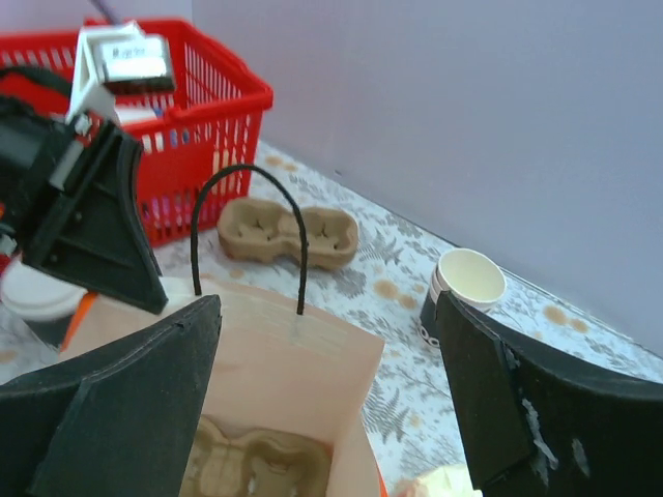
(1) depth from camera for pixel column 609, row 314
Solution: About 68.8 cm.
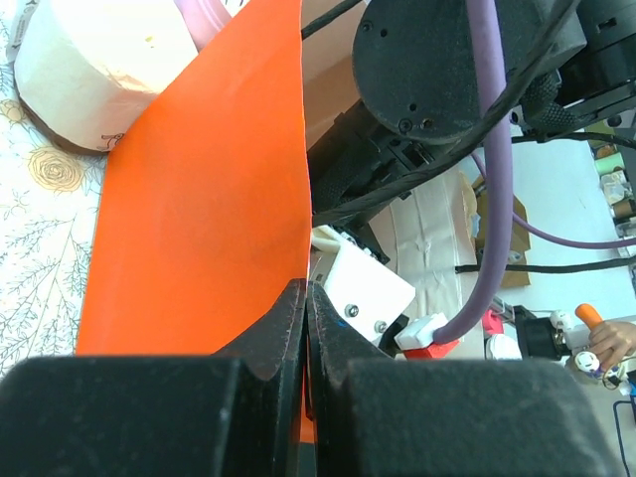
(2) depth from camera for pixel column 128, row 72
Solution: About 27.1 cm.
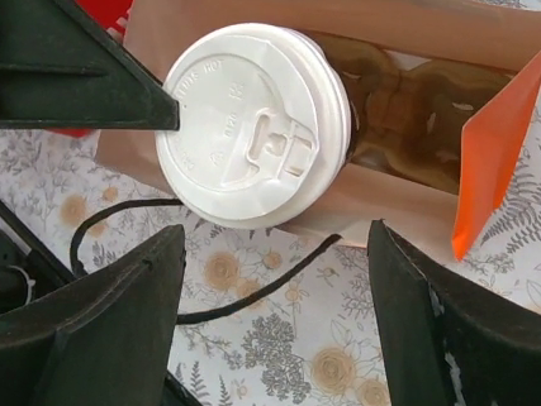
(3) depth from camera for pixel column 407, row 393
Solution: About 10.6 cm.
